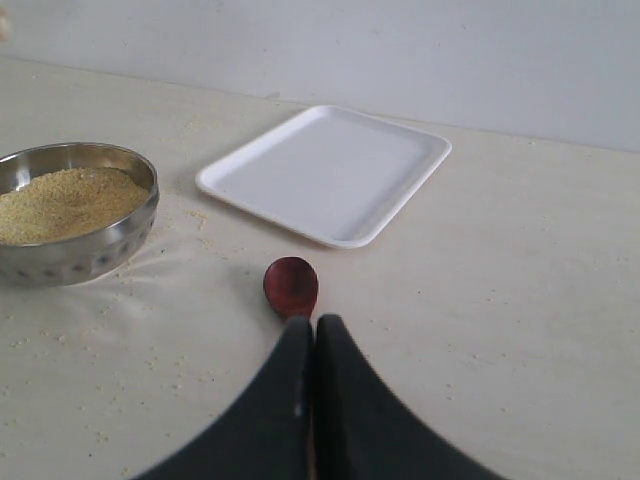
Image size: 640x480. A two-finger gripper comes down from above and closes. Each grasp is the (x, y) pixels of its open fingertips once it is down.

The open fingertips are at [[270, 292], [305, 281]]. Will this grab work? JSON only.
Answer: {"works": false, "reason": "too_narrow"}

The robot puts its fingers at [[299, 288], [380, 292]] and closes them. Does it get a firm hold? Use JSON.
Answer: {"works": false, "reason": "finger_hits_object"}

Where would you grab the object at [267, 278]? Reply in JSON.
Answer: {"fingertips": [[248, 289], [331, 292]]}

